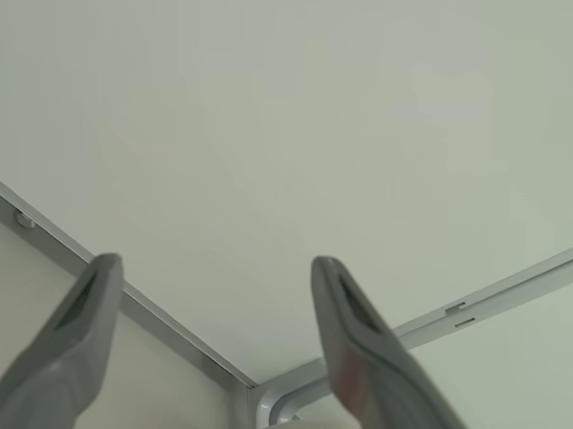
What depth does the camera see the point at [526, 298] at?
865 mm
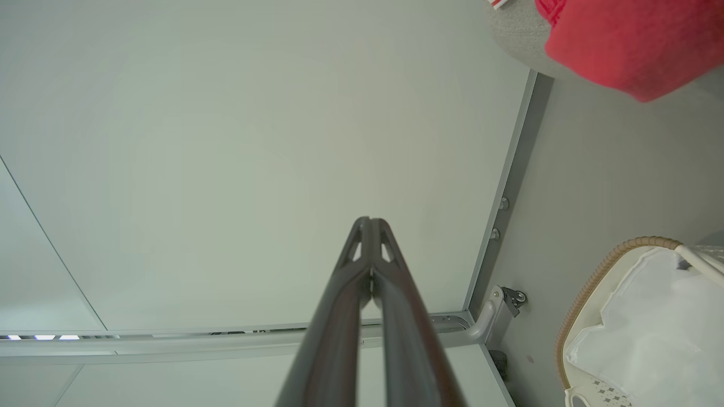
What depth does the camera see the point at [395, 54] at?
560 mm
